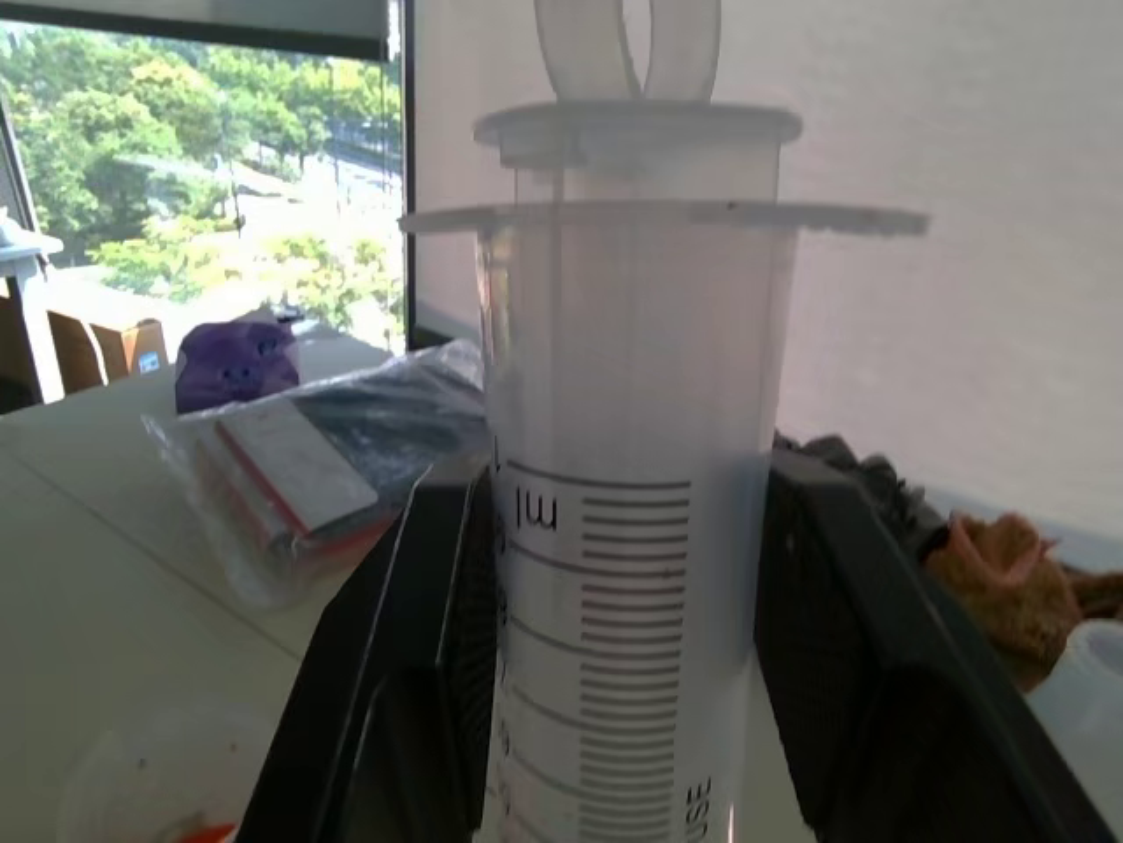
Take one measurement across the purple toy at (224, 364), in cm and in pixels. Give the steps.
Physical size ≈ 9.8 cm
Edges: (178, 371), (292, 354)
Size in pixels = √((292 - 178)² + (371 - 354)²) = 115 px
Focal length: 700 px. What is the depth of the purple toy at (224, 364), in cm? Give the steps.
Distance = focal length · physical size / size in pixels = 700 · 9.8 / 115 = 59.7 cm
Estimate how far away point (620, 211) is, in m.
0.068
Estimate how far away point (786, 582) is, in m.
0.077
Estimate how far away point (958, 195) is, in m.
0.531
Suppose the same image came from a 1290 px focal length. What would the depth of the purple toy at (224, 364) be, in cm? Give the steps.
Distance = focal length · physical size / size in pixels = 1290 · 9.8 / 115 = 109.9 cm
